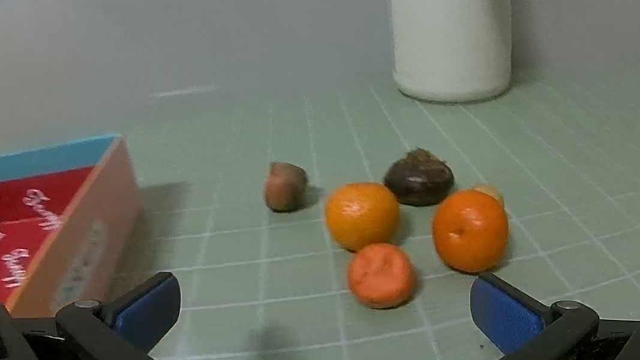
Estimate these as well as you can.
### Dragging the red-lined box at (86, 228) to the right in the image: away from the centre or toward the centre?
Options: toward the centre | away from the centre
toward the centre

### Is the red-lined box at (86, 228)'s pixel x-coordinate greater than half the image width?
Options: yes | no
no

